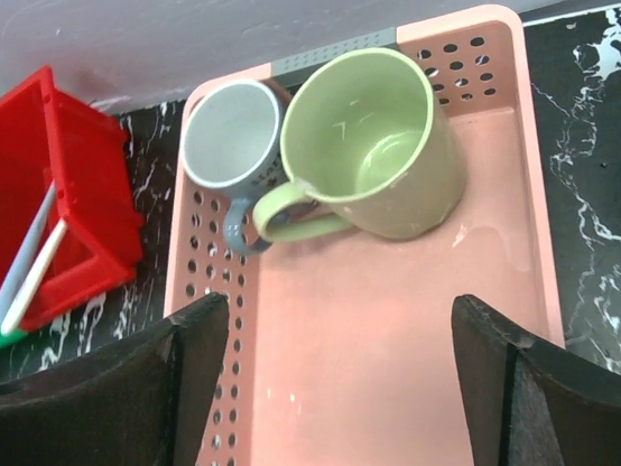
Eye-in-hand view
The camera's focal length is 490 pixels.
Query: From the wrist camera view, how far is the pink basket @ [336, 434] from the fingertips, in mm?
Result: That's about 188 millimetres.
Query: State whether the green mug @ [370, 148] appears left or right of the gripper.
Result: Right.
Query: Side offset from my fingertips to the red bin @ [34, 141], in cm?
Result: Best guess: 28.8 centimetres left.
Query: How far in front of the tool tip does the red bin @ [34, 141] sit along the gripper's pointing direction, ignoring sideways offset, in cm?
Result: Still 27.7 centimetres.
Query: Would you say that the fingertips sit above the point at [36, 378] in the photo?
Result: Yes.
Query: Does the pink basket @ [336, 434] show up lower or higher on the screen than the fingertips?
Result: In the image, the pink basket @ [336, 434] appears lower than the fingertips.
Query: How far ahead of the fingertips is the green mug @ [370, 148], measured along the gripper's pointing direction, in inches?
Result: 7.3 inches forward.
